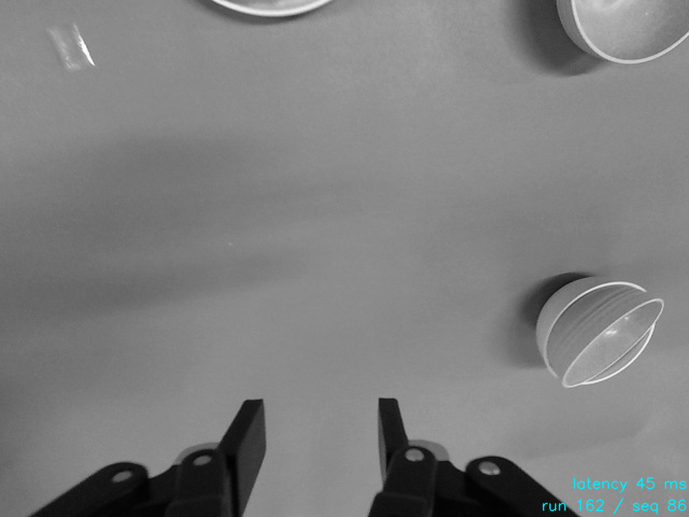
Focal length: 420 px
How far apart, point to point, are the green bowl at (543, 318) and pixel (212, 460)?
439 millimeters.
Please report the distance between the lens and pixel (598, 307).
418 millimeters.
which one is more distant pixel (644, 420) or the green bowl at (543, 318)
Pixel (644, 420).
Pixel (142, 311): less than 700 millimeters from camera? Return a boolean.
True
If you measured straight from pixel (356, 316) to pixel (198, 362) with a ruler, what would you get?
181 millimeters.
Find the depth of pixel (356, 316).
464 millimeters.
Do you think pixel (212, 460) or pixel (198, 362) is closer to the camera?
Pixel (212, 460).
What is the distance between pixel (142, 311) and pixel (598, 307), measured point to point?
463 millimeters.
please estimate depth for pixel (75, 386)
446 millimeters.
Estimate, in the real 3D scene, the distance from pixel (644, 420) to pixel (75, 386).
752 millimeters.
